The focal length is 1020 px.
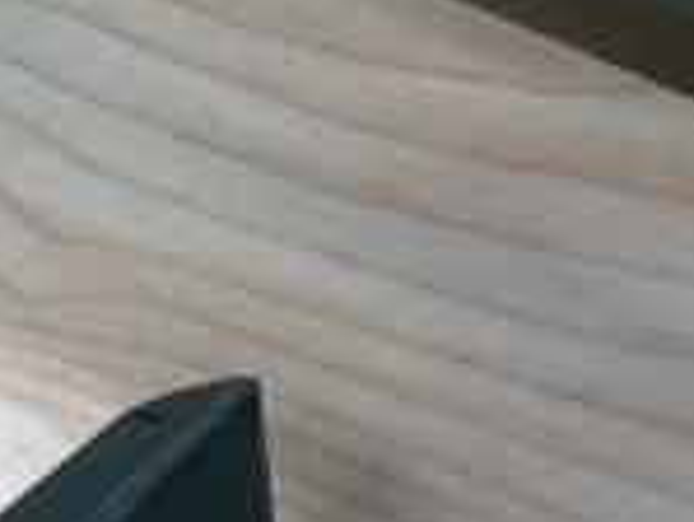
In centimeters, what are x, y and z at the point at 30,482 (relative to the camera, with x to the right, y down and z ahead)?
(-3.2, 2.4, 11.6)

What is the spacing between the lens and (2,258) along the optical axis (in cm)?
13.4

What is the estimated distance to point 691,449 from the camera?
0.329ft

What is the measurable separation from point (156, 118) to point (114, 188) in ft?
0.038

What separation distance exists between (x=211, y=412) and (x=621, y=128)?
0.230 ft

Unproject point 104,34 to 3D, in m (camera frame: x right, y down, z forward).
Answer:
(-0.031, -0.030, 0.153)

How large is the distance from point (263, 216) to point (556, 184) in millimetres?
36

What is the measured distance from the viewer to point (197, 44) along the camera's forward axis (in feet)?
0.490

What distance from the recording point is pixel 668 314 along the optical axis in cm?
11.0

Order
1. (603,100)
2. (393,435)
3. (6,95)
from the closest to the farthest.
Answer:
(393,435), (603,100), (6,95)

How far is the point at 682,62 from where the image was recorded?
0.429ft

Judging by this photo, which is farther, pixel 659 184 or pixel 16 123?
pixel 16 123

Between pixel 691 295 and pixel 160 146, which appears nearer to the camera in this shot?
pixel 691 295

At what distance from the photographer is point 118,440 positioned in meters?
0.079

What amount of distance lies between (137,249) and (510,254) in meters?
0.045

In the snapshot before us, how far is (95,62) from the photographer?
0.494 ft

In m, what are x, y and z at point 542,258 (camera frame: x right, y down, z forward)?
(0.023, 0.000, 0.118)

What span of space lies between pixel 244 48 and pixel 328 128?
19mm

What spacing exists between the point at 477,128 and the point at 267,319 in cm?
3.6

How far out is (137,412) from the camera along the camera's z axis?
0.084 meters

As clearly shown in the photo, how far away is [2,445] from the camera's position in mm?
119

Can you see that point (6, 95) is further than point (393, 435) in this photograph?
Yes

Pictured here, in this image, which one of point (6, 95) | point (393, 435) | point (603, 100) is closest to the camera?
point (393, 435)
